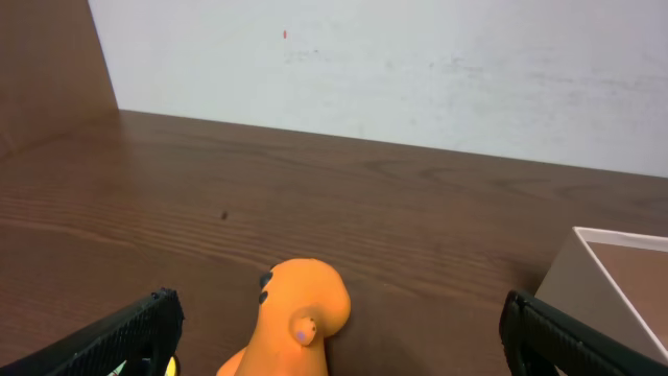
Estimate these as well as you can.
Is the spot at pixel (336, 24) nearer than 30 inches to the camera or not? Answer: Yes.
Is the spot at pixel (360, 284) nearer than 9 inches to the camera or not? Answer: No.
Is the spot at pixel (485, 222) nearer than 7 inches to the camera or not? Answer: No.
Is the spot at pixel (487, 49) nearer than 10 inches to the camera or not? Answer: No.
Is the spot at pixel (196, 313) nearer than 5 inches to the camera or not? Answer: No.
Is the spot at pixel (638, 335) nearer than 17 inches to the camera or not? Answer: Yes.
